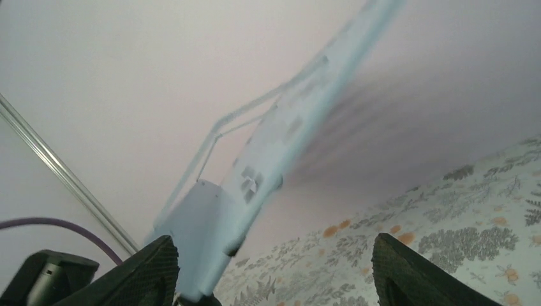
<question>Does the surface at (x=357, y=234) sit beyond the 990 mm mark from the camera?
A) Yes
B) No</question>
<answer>B</answer>
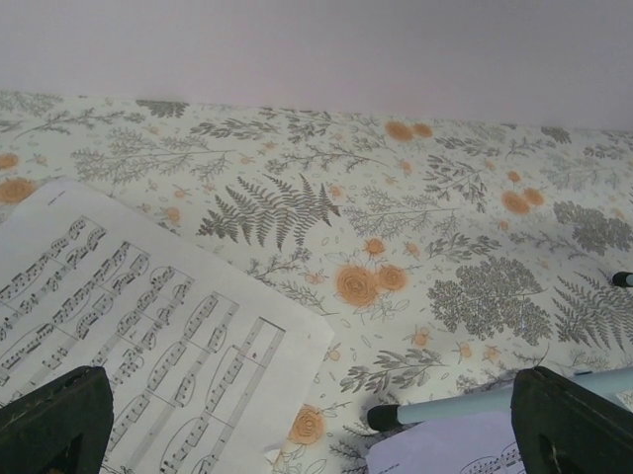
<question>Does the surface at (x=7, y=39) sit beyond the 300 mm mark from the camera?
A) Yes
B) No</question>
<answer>A</answer>
